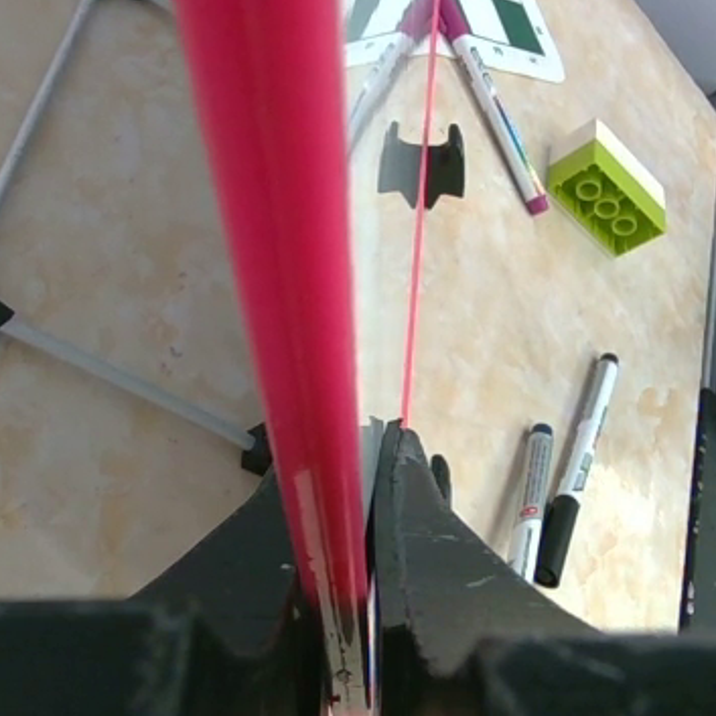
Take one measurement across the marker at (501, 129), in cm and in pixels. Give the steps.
Physical span ≈ 12.4 cm
Endpoints: (442, 1), (539, 211)
Span in pixels = √((539 - 442)² + (211 - 1)²) = 231 px
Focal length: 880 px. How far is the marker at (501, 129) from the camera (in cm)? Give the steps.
Depth = focal length · physical span / span in pixels = 880 · 12.4 / 231 = 47.2 cm
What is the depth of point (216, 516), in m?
0.256
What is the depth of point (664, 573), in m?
0.408
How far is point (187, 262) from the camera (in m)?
0.286
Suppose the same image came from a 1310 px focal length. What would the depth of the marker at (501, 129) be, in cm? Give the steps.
Depth = focal length · physical span / span in pixels = 1310 · 12.4 / 231 = 70.3 cm
